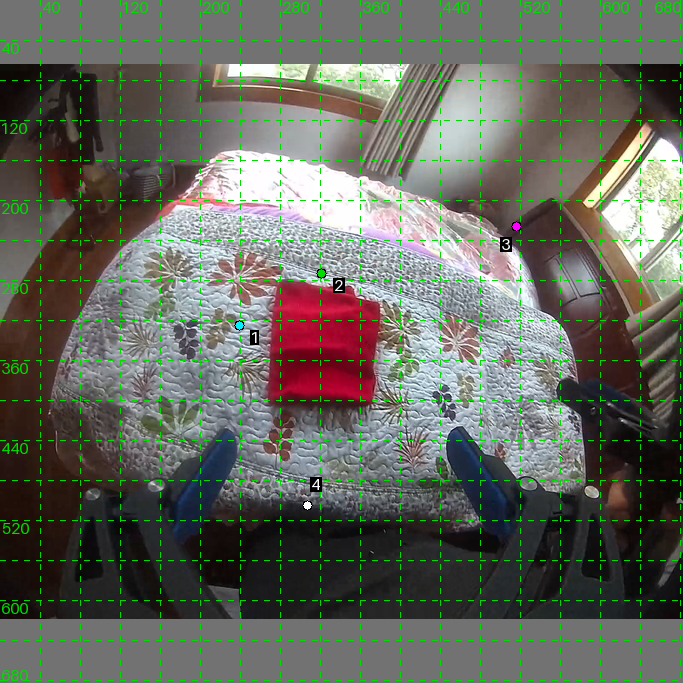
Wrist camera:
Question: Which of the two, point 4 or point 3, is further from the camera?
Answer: Point 3

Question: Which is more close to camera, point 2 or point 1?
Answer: Point 1

